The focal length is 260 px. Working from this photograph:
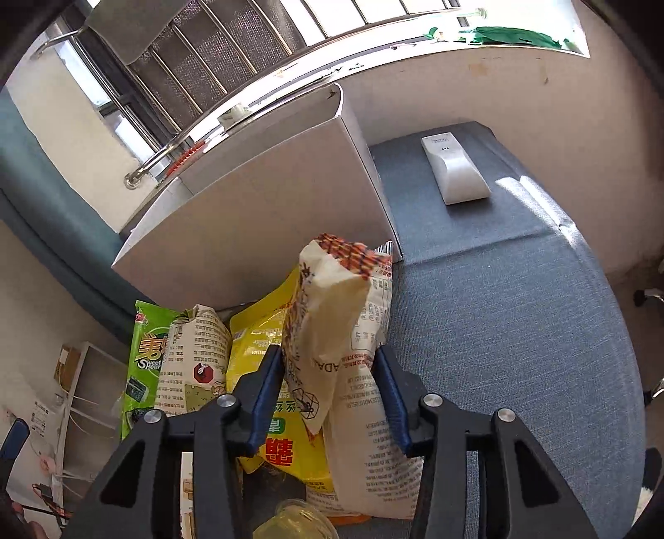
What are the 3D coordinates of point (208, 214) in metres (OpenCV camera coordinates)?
(-0.082, -0.049, 0.158)

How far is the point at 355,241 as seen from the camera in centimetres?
17.4

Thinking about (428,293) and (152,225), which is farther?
(152,225)

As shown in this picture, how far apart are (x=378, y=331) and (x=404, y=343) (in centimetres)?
5.8

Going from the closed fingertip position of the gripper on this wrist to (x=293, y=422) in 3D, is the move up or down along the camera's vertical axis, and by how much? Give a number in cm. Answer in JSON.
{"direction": "down", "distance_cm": 2.7}

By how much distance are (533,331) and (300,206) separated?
0.539 feet

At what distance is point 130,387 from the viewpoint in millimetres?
126

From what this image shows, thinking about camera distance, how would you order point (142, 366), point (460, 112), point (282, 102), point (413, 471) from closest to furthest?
point (413, 471) → point (142, 366) → point (460, 112) → point (282, 102)

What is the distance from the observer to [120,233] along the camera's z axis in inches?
21.28

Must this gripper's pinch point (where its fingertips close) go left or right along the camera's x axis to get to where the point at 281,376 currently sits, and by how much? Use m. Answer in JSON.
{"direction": "left", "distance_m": 0.021}

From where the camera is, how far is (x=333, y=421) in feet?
0.302

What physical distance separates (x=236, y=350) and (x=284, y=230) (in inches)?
3.32

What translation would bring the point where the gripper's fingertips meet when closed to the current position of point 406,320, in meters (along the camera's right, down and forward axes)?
(0.052, -0.014, 0.034)

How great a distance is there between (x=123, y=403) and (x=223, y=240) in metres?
0.142

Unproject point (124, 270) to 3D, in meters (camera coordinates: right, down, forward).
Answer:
(-0.223, -0.018, 0.216)

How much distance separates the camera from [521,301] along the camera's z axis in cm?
12.9

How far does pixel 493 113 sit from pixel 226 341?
0.455 meters

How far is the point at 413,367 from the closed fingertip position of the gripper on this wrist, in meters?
0.054

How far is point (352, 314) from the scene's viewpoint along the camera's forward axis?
3.29 inches

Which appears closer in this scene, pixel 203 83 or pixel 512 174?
pixel 512 174

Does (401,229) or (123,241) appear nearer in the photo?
(401,229)

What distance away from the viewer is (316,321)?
85 millimetres

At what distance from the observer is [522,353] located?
0.112 meters

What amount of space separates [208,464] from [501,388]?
14.1cm

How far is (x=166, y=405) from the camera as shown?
0.117 metres

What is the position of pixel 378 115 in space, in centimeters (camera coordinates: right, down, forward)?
(7.5, -25.3, 31.1)

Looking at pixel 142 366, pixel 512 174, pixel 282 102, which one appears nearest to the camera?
pixel 142 366
